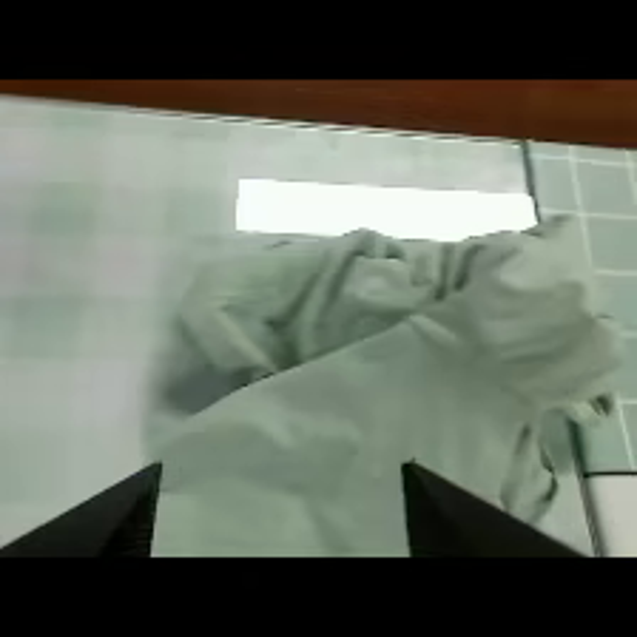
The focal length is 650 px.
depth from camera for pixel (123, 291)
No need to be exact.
~40 centimetres.
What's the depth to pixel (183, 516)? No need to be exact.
~36 centimetres.
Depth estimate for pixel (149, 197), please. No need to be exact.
~43 centimetres.
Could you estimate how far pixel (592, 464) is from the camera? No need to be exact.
~42 centimetres.
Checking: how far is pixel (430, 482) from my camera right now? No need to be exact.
~18 centimetres.
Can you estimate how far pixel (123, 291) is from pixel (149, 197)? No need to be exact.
~7 centimetres.
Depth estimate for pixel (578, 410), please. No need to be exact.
~42 centimetres.
